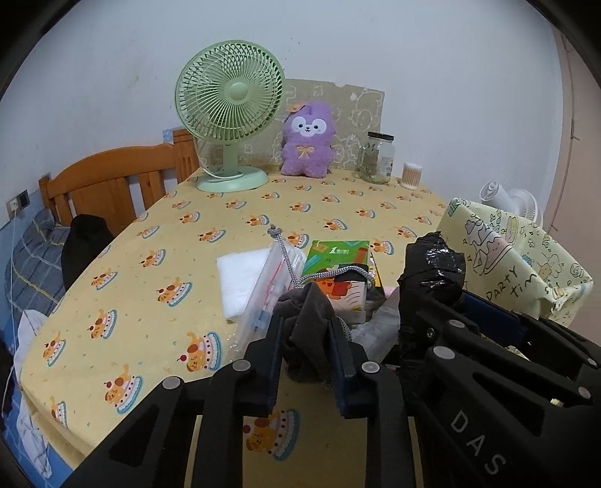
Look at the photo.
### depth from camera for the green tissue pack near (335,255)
around 187 mm

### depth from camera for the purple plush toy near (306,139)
around 523 mm

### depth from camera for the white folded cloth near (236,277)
around 197 mm

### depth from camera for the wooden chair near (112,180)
around 587 mm

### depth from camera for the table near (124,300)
around 188 mm

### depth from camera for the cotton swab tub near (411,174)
around 561 mm

